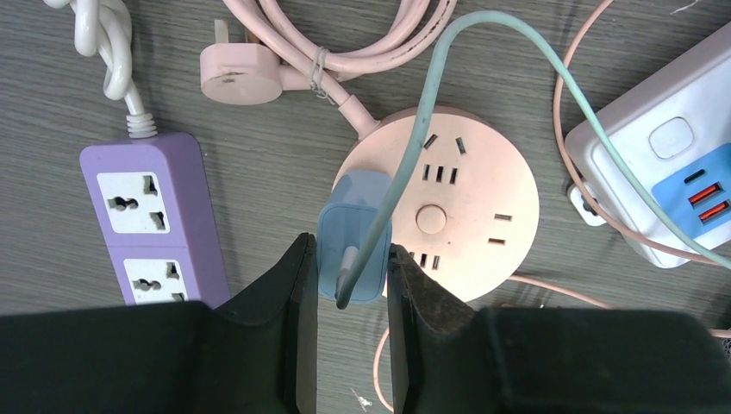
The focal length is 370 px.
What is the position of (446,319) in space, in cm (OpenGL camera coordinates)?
(1.6, -2.2, -7.5)

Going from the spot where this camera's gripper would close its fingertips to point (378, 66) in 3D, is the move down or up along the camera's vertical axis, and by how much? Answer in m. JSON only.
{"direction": "up", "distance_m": 0.083}

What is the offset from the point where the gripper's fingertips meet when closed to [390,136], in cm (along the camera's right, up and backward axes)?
(1.4, 5.0, -1.9)

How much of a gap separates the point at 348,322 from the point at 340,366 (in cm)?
3.8

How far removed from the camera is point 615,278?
0.211 metres

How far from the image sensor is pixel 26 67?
206mm

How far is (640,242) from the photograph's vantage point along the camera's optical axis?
170 mm

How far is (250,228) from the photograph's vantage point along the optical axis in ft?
0.742

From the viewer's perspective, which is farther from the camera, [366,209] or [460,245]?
[460,245]

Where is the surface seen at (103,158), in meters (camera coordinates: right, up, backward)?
(-0.131, 0.025, -0.185)

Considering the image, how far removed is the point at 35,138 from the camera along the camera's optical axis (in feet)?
0.723

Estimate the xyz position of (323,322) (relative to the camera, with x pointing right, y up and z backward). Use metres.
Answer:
(-0.028, -0.075, -0.245)

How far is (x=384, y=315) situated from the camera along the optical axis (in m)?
0.238

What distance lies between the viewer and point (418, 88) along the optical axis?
0.187 m

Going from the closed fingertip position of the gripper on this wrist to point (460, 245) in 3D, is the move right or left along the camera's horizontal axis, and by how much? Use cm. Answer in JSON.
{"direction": "right", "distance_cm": 5.0}

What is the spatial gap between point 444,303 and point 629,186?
13.0cm

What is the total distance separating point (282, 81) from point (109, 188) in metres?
0.106

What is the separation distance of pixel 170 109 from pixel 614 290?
0.273 metres

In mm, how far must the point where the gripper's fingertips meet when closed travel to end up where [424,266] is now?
53

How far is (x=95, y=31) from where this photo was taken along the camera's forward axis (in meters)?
0.159

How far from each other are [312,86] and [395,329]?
0.121 meters

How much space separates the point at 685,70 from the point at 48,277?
15.08 inches

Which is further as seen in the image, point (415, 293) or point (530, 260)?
point (530, 260)

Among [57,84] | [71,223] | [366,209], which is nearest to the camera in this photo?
[366,209]

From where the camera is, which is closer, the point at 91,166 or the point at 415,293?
the point at 415,293

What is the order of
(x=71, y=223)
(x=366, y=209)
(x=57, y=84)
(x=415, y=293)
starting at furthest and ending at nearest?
(x=71, y=223)
(x=57, y=84)
(x=366, y=209)
(x=415, y=293)

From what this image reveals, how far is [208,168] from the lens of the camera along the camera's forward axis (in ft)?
0.706
